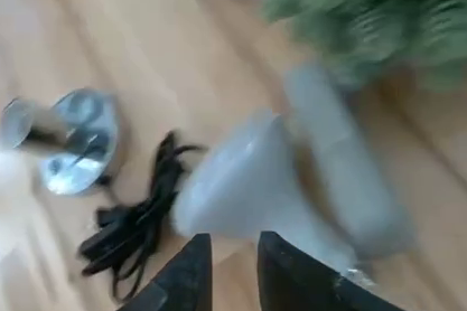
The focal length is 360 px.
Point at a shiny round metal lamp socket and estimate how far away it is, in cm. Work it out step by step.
Pixel: (69, 133)
Opposite edges: (26, 150), (119, 135)
Size in the image = √((119 − 26)² + (150 − 135)²) = 94 px
Real size ≈ 7.8 cm
Distance = focal length × real size / size in the image = 360 × 7.8 / 94 = 29.9 cm
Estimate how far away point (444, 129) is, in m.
0.218
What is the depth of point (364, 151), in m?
0.200
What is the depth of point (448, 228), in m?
0.213
